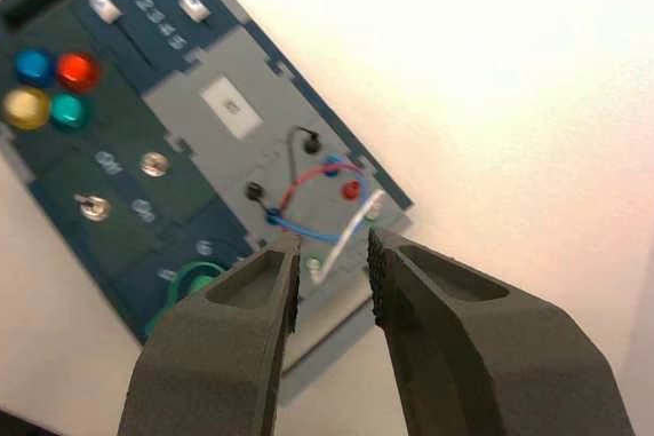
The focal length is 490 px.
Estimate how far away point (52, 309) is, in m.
0.432
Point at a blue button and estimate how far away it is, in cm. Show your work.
Pixel: (32, 63)
Edge pixels: (15, 68), (53, 68)
Apparent size = 53 - 15 = 38 px
Physical size ≈ 2.8 cm
Distance = focal length × physical size / apparent size = 490 × 2.8 / 38 = 36.1 cm
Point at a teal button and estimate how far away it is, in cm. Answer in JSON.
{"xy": [69, 110], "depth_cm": 37.1}
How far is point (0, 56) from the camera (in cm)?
38.8
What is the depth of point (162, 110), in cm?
38.3
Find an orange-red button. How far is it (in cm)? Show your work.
Pixel: (79, 72)
Edge pixels: (78, 53), (78, 92)
Apparent size = 92 - 53 = 39 px
Physical size ≈ 3.1 cm
Distance = focal length × physical size / apparent size = 490 × 3.1 / 39 = 38.9 cm
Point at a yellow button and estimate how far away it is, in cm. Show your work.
Pixel: (25, 101)
Edge pixels: (4, 108), (48, 108)
Apparent size = 48 - 4 = 44 px
Physical size ≈ 3.3 cm
Distance = focal length × physical size / apparent size = 490 × 3.3 / 44 = 36.8 cm
